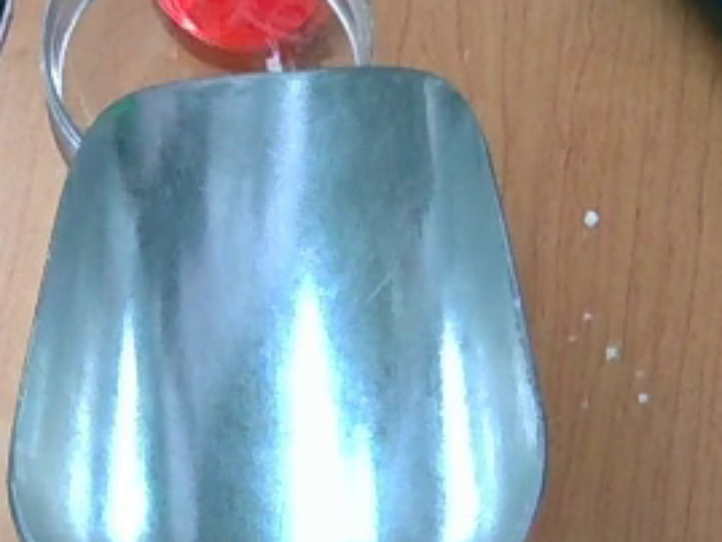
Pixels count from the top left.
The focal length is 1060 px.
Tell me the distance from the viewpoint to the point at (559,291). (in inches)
Roughly 12.4 in.
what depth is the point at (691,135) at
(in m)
The camera is 0.337 m from the point at (691,135).
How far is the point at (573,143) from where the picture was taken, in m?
The camera is 0.332 m from the point at (573,143).
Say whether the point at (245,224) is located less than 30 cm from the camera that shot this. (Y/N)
Y.
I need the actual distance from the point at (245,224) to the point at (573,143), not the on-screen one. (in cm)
Looks like 21.6 cm.
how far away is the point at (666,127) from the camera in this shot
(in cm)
33.7 cm, roughly.
